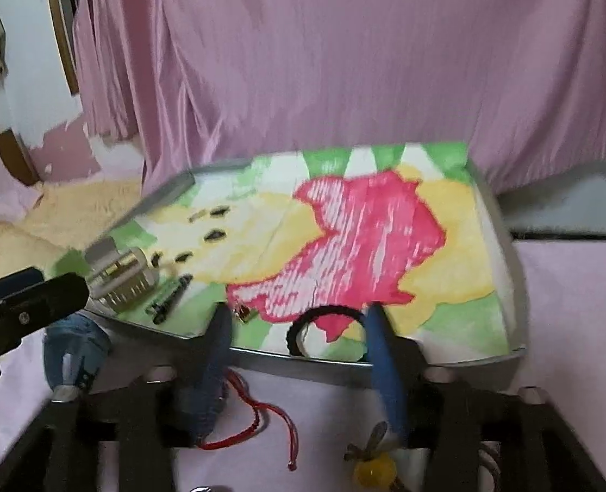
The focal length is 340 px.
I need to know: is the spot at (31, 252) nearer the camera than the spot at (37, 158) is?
yes

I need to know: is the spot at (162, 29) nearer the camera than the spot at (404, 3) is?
no

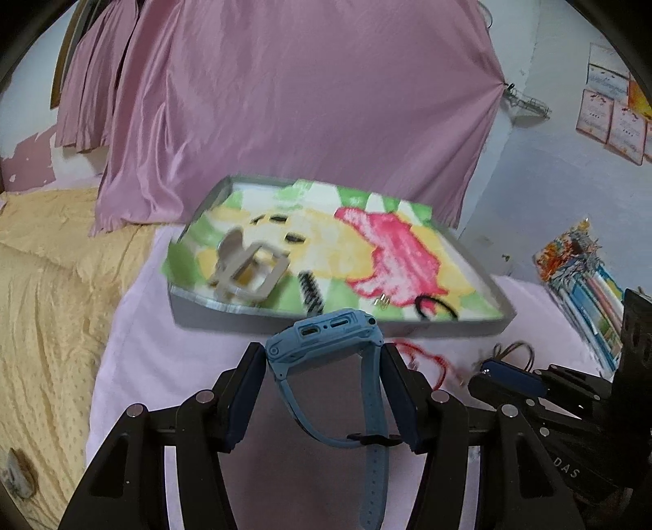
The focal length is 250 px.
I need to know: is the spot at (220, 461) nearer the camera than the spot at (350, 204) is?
yes

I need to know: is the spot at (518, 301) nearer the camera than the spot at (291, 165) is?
yes

